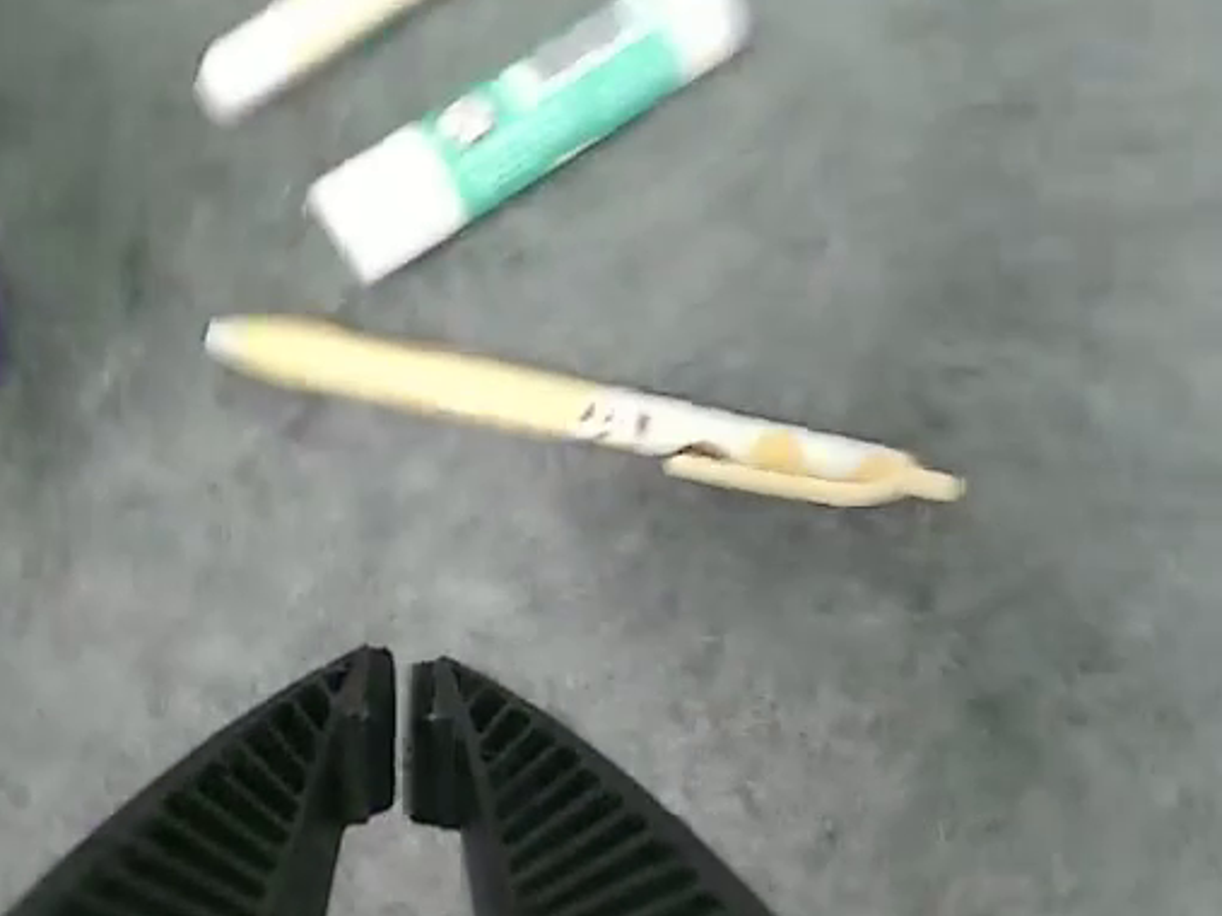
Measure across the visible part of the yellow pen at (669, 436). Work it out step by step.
Physical size ≈ 15.8 cm
Edges: (206, 333), (956, 500)
Size in the image = sqrt((956 - 206)^2 + (500 - 333)^2) = 768 px
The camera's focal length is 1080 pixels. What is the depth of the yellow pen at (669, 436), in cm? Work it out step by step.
Distance from the camera = focal length * physical size / size in the image = 1080 * 15.8 / 768 = 22.2 cm
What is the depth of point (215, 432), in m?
0.21
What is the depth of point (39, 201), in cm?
20.6
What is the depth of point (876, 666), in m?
0.23
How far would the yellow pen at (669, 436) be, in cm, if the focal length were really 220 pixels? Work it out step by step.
Distance from the camera = focal length * physical size / size in the image = 220 * 15.8 / 768 = 4.5 cm
